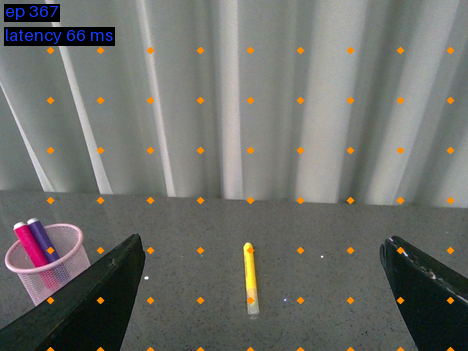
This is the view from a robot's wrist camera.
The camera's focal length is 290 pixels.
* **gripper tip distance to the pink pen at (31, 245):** 40.0 cm
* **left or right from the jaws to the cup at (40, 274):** left
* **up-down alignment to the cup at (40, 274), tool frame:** down 20.7 cm
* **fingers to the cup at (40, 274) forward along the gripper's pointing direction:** 16.9 cm
